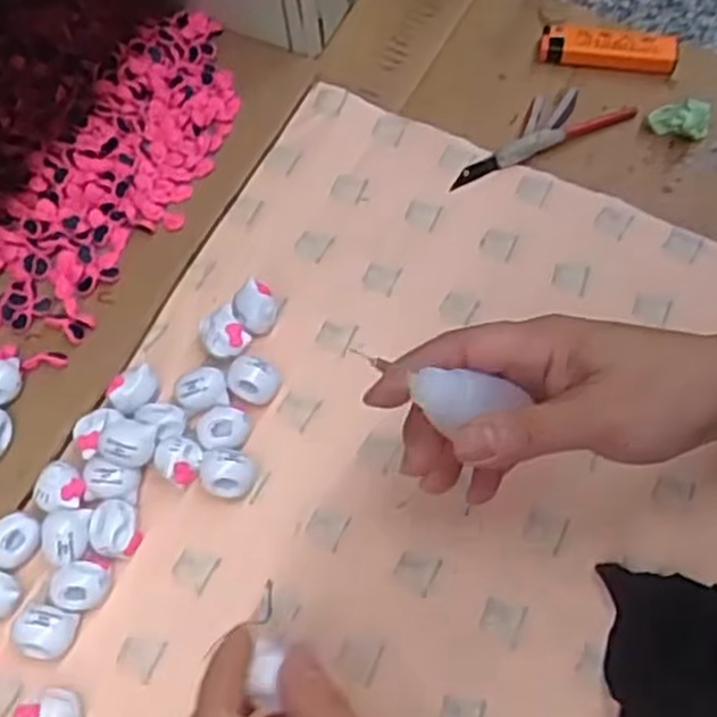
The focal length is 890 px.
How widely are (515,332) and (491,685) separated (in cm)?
15.2

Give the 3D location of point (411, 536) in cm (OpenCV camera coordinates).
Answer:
(2.4, 8.1, 40.2)

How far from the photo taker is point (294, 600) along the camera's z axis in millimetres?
393

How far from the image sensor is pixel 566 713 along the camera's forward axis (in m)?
0.366

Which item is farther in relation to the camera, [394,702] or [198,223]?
[198,223]

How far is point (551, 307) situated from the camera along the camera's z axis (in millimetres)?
452

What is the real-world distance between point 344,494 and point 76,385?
0.141 m

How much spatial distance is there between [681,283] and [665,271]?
1.0 centimetres

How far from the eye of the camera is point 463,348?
34.0cm

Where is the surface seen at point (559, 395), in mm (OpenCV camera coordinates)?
(76, 14, 336)

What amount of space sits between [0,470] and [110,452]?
58 mm

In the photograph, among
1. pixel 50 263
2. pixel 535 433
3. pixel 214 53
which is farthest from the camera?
pixel 214 53

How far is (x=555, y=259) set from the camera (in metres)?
0.463

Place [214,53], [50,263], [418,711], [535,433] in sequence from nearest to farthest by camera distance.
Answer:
[535,433]
[418,711]
[50,263]
[214,53]

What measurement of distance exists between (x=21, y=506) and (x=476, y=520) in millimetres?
209

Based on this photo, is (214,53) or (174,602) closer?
(174,602)

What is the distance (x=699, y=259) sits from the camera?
0.457m

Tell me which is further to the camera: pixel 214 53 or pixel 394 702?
pixel 214 53

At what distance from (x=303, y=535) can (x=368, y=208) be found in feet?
0.599

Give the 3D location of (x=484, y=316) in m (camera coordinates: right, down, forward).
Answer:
(0.065, -0.022, 0.454)

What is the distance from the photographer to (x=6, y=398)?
0.416 m

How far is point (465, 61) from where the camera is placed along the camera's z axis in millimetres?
522

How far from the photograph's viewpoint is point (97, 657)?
0.379m
